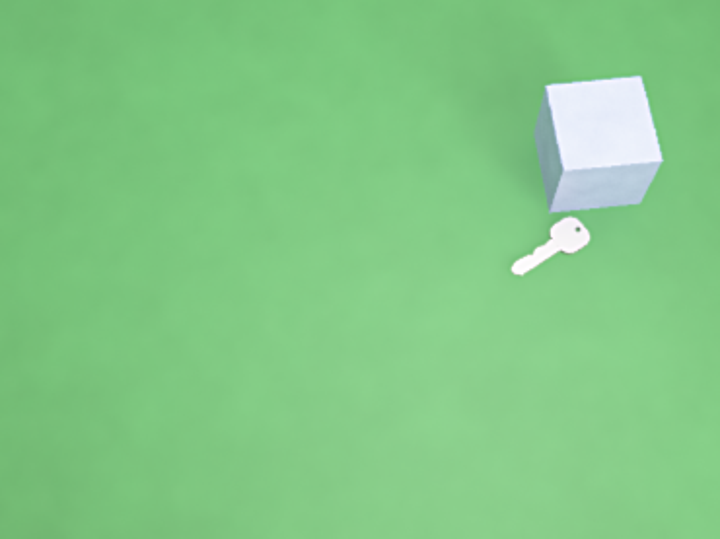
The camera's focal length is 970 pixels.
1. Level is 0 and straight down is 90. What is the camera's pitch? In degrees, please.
68 degrees
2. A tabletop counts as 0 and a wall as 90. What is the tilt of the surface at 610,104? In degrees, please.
0 degrees
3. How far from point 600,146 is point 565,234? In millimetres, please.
64mm
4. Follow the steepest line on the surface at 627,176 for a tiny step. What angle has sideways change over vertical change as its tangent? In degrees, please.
0 degrees
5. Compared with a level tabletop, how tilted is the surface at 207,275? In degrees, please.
0 degrees
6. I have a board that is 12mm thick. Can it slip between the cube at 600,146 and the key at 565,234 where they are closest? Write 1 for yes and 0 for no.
0
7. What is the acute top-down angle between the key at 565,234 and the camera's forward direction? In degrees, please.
62 degrees
